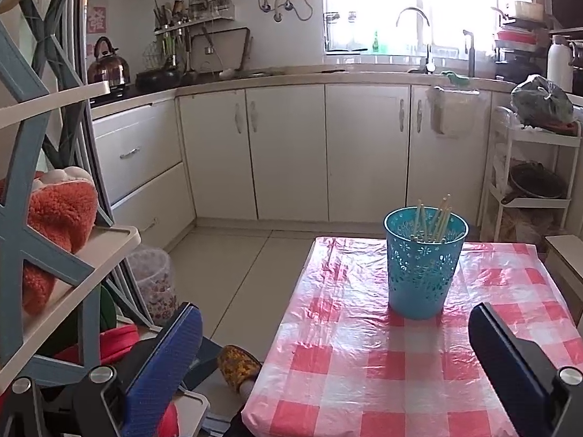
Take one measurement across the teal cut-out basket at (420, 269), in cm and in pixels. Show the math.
Physical size ≈ 11.0 cm
Edges: (387, 258), (455, 270)
Apparent size = √((455 − 387)² + (270 − 258)²) = 69 px
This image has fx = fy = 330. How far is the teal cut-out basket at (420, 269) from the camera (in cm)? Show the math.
Distance from the camera = focal length × physical size / apparent size = 330 × 11.0 / 69 = 52.6 cm
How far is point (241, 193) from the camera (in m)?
1.639
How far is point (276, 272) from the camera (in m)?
1.413
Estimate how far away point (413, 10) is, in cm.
165.8
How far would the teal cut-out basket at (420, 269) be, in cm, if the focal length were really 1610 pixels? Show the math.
Distance from the camera = focal length × physical size / apparent size = 1610 × 11.0 / 69 = 256.7 cm
